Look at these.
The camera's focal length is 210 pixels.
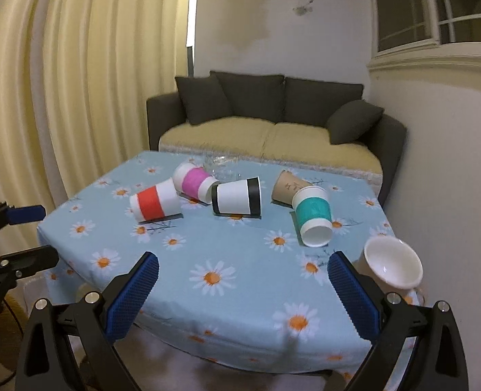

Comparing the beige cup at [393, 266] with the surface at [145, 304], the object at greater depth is the surface at [145, 304].
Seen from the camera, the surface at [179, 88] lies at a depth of 1.068 m.
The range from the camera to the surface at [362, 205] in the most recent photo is 0.454 m.
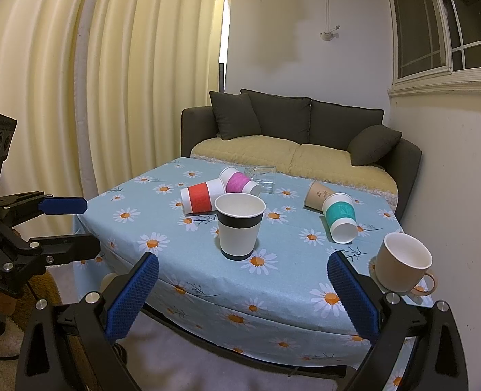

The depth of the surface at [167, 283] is 0.330 m.
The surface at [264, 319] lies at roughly 0.275 m from the camera.
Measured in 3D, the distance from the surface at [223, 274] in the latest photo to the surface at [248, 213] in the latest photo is 0.100 m.
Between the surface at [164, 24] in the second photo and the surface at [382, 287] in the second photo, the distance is 1.540 m.
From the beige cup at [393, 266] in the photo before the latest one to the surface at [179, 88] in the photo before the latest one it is 1.243 m.
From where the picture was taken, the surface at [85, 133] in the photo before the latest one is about 0.797 m away.
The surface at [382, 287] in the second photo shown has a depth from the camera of 0.261 m.
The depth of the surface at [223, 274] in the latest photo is 0.298 m.
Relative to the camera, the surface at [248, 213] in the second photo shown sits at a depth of 0.300 m.
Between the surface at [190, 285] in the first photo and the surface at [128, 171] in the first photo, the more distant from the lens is the surface at [128, 171] in the first photo.
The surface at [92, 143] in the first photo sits 0.874 m from the camera.
